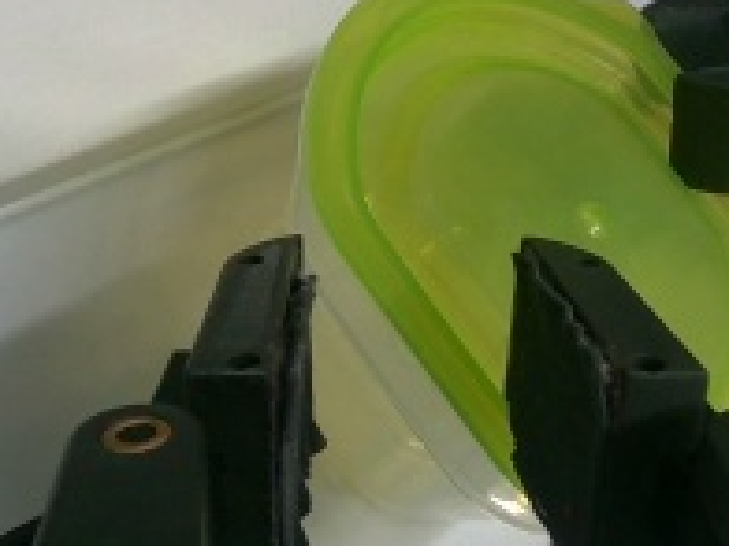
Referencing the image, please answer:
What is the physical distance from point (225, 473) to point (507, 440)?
1.29 inches

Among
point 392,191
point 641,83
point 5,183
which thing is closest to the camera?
point 392,191

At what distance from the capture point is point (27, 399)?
0.137 m

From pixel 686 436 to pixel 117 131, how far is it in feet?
0.396

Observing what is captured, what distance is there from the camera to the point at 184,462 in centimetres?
6.3

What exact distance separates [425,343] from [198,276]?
0.280ft

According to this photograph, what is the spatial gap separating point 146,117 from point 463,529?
0.347 ft

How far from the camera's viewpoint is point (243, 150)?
0.185 m

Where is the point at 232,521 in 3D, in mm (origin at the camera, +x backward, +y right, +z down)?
(-73, -12, 23)

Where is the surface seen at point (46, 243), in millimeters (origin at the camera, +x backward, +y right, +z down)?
(-152, -61, -6)

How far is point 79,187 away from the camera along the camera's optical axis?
0.159m

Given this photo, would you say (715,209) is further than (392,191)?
Yes

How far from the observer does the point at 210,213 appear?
173mm

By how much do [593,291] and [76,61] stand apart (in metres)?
0.117

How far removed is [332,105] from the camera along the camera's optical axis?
0.101m

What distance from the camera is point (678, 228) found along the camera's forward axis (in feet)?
0.489

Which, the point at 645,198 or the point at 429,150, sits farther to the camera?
the point at 645,198

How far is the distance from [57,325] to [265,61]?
0.076 meters

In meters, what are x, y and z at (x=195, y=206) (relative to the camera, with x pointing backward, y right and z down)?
(-0.172, -0.036, -0.014)

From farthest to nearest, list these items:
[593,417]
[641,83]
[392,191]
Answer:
1. [641,83]
2. [392,191]
3. [593,417]

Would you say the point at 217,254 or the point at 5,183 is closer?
the point at 5,183

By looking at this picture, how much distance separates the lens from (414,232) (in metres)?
0.108

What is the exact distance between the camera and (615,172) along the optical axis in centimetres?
14.9
